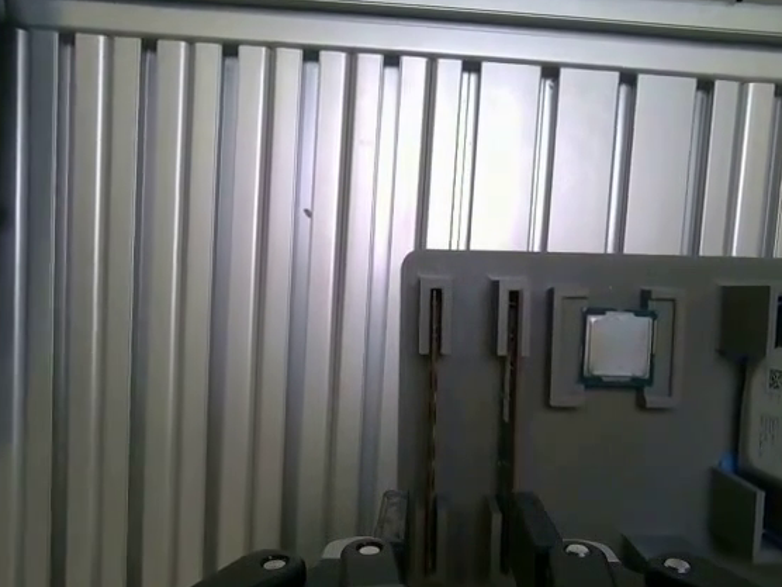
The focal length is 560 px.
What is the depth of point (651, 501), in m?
0.283
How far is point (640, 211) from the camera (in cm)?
27.9
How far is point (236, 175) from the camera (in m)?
0.277
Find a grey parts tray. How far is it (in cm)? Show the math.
Location: (619, 458)
Edges: (400, 414), (736, 422)
Size in pixels = sqrt((736 - 400)^2 + (422 - 414)^2) = 336 px
True size: about 17.1 cm
Distance = focal length * true size / size in pixels = 560 * 17.1 / 336 = 28.5 cm
